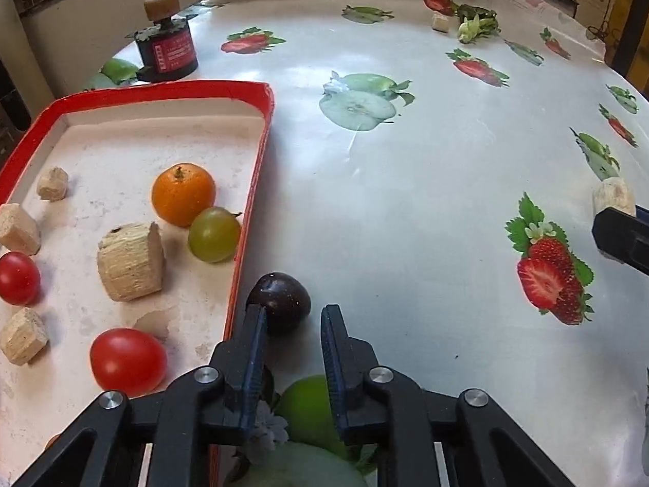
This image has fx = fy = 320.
the green fruit how wide
Answer in cm. Digits only.
2.5
Range to the green fruit (cm)? Digits only.
14.5
Tell me the distance between the red label @ column 167, row 50 and the dark plum @ column 282, row 294. Answer in cm. Digits only.
26.1
